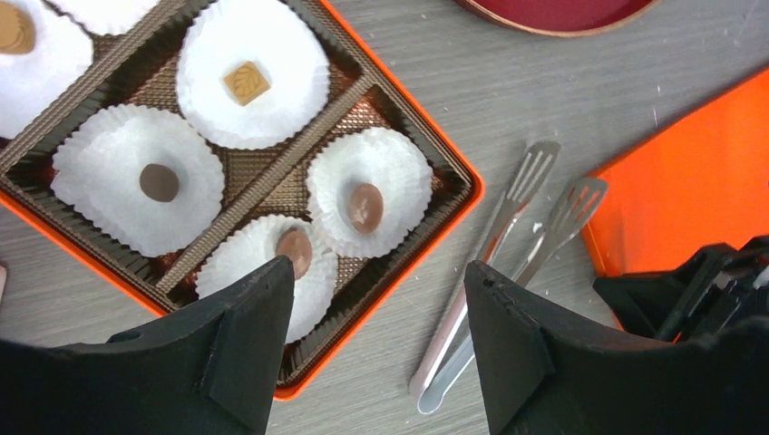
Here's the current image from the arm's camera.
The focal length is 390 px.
Q1. Find: distance between gripper tips and the orange lid. Reply in plain English.
A1. Approximately 379mm.

Q2. What is the remaining forward travel for the fingers to reach the orange box at (x=129, y=76)? Reply in plain English.
A2. Looks like 131mm.

Q3. My fingers vs the white paper cup at (x=131, y=136): how far apart, left to right? Reply in plain English.
A3. From here, 154mm to the left.

